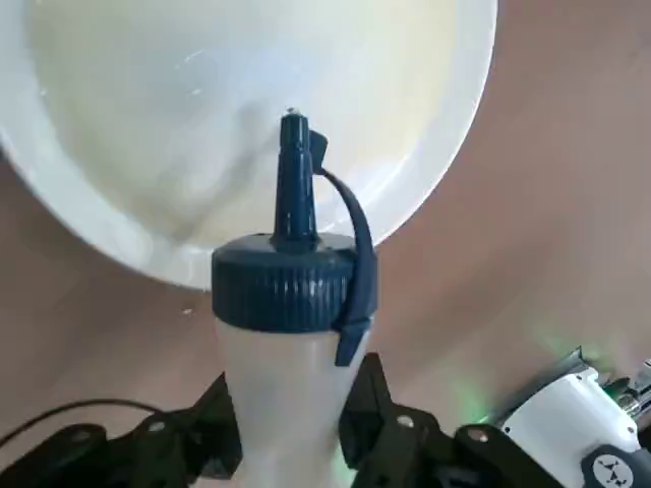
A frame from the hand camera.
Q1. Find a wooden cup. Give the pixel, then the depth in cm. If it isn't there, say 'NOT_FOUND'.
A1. NOT_FOUND

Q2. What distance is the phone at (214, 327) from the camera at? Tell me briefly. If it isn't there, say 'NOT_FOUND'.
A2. NOT_FOUND

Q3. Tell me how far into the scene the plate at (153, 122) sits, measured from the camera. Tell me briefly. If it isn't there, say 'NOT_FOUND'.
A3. The depth is 14.7 cm.

